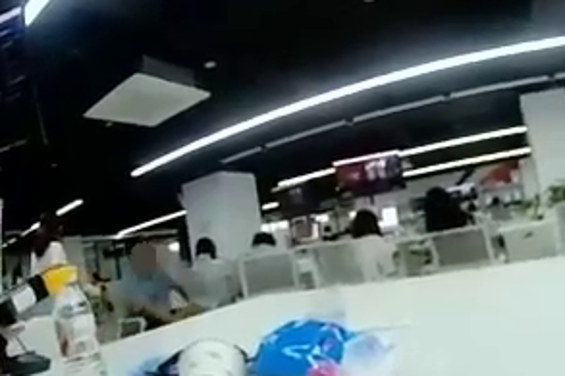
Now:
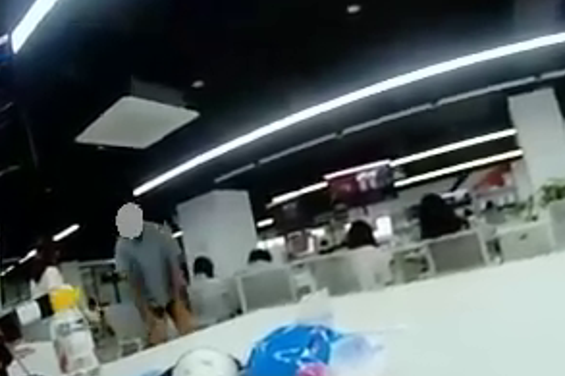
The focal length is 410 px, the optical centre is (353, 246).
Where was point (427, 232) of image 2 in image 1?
[432, 225]
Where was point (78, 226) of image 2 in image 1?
[81, 201]
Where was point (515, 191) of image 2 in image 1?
[522, 189]
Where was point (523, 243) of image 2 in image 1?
[528, 242]
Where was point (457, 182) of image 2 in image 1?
[464, 176]
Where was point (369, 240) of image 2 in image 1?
[374, 229]
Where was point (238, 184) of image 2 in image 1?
[244, 166]
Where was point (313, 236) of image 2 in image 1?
[317, 222]
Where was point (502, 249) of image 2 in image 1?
[507, 247]
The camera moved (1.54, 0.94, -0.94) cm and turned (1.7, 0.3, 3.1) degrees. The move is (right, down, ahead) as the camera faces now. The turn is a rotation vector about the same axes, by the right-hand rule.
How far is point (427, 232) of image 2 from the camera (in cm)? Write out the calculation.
In image 1: (432, 225)
Lens distortion: small
With the camera's turn undone = (432, 225) rotated by (-1.7, -0.3, -3.1) degrees = (429, 233)
Shift in x = 429 − 427 = 2 px, too small to triangulate
Estimated depth ≈ 328.2 cm
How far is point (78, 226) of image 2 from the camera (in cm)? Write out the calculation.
In image 1: (81, 201)
Lens distortion: too large to triangulate
Estimated depth ≈ 493.4 cm
